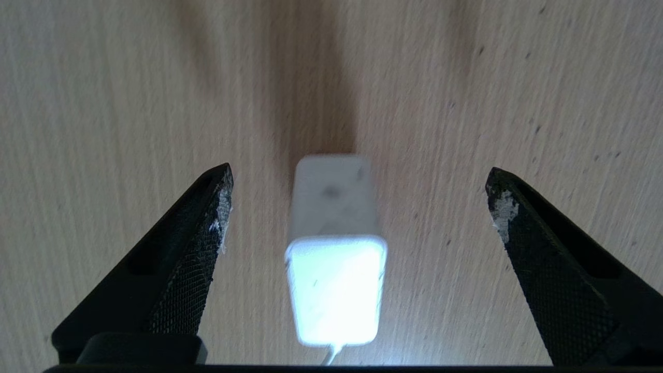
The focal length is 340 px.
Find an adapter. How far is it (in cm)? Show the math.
Location: (336, 259)
Edges: (285, 259), (386, 259)
Size in the image = 386 - 285 = 101 px
True size ~ 3.2 cm
Depth = focal length * true size / size in the image = 340 * 3.2 / 101 = 10.8 cm
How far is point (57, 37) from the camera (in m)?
0.147
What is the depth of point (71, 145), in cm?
16.4
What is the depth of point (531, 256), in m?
0.088
